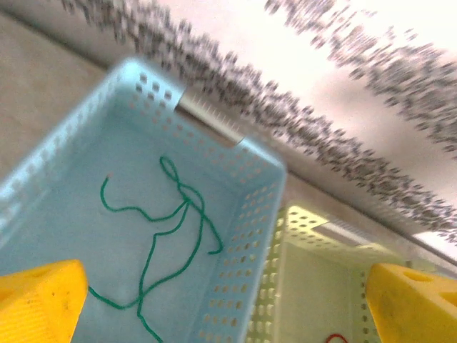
Question: Is the blue basket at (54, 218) at a distance of less than 60 cm from the tips of the gripper fingers? (yes/no)
Answer: yes

